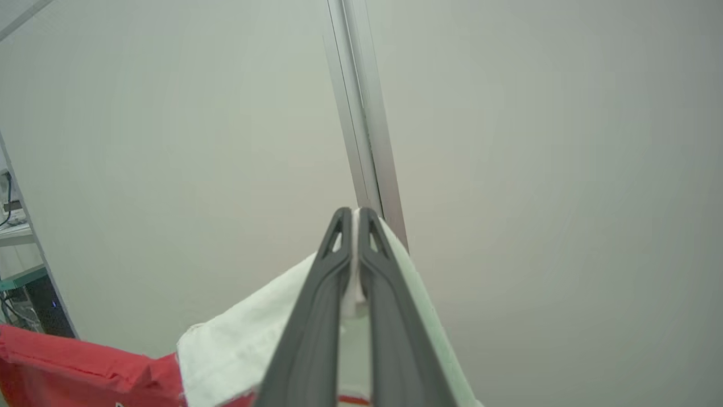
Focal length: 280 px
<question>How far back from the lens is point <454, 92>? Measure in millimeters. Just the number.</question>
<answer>392</answer>
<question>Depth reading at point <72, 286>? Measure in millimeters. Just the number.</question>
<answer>742</answer>
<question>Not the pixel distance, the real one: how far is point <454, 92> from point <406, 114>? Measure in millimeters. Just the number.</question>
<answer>72</answer>
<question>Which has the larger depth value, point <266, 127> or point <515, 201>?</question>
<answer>point <266, 127></answer>
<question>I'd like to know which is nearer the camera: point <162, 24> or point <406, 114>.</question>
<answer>point <406, 114></answer>
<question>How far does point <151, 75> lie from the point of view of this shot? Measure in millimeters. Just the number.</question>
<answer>533</answer>
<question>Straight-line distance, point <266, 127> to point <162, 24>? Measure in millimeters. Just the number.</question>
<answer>295</answer>
